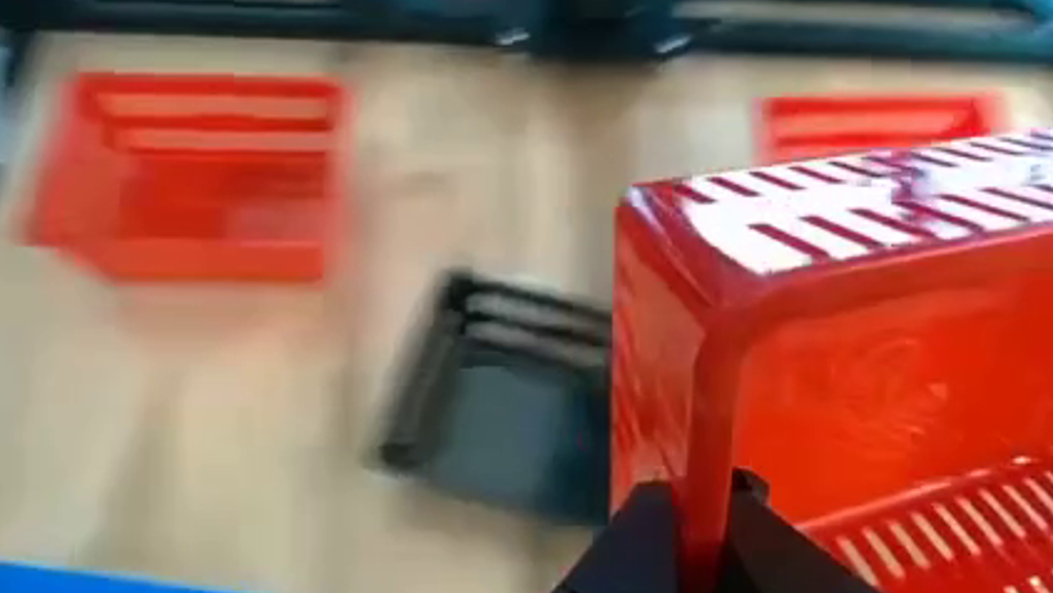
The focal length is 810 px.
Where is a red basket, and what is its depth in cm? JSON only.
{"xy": [190, 178], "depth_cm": 48.9}
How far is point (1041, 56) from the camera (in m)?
0.595
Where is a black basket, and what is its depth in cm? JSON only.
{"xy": [501, 404], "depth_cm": 44.8}
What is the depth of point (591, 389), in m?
0.456
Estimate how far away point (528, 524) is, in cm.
42.1
